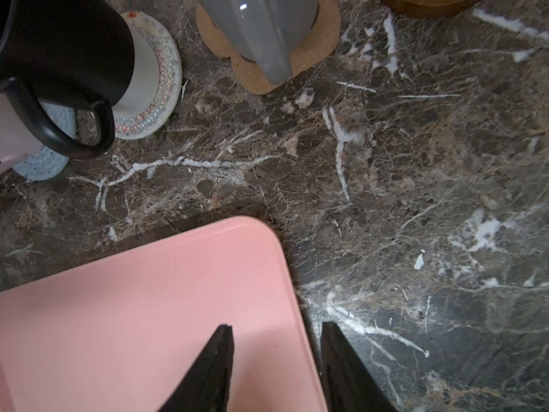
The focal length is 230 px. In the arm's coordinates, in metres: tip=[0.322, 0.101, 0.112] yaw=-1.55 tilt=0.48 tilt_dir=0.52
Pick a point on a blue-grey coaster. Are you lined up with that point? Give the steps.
Blue-grey coaster: at (43, 165)
Where the gripper would land: (305, 262)
Offset right in the image ≈ -0.273 m
Offset up in the image ≈ 0.083 m
Image right, in the arm's axes = (cos(yaw), sin(yaw)) = (cos(-1.55), sin(-1.55)) = (0.021, -1.000)
Image up, in the arm's axes = (-sin(yaw), cos(yaw)) = (1.000, 0.021)
Move = offset right × image right + offset up × image up = -0.273 × (0.021, -1.000) + 0.083 × (1.000, 0.021) = (0.077, 0.275) m
Target = tip + move = (0.322, 0.101) + (0.077, 0.275) = (0.399, 0.376) m
Distance to move = √(0.077² + 0.275²) = 0.286 m
Lined up (within 0.02 m)? 0.286 ≥ 0.02, so no
